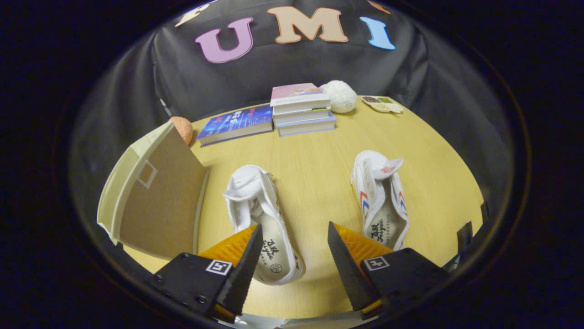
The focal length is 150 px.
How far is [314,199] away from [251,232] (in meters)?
0.149

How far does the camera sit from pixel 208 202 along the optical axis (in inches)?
10.65

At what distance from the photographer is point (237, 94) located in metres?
0.639

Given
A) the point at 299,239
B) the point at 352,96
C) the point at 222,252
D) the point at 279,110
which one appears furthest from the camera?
the point at 352,96

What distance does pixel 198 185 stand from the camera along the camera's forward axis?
0.280 metres

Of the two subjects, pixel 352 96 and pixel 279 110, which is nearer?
pixel 279 110

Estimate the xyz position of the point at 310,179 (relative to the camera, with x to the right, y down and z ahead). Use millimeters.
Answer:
(30, 20, 289)

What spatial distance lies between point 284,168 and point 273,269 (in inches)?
8.95

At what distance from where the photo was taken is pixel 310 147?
36.5 centimetres

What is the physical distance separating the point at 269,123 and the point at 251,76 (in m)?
0.428

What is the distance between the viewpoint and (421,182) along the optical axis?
236 mm

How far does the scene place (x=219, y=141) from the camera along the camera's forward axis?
43.3 centimetres

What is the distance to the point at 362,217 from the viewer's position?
0.696 ft

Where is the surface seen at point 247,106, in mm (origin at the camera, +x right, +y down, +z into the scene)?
(-257, -391, 704)

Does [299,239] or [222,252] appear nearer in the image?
[222,252]

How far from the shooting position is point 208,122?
485 millimetres

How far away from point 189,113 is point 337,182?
900 mm

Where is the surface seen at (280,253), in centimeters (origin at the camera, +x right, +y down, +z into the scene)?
(-2.0, 13.0, 17.4)

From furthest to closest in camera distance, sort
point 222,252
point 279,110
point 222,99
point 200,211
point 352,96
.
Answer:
point 222,99 → point 352,96 → point 279,110 → point 200,211 → point 222,252

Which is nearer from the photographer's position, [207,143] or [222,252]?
[222,252]

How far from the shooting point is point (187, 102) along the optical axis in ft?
1.960

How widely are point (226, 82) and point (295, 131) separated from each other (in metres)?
0.546

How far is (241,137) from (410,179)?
47.4 cm
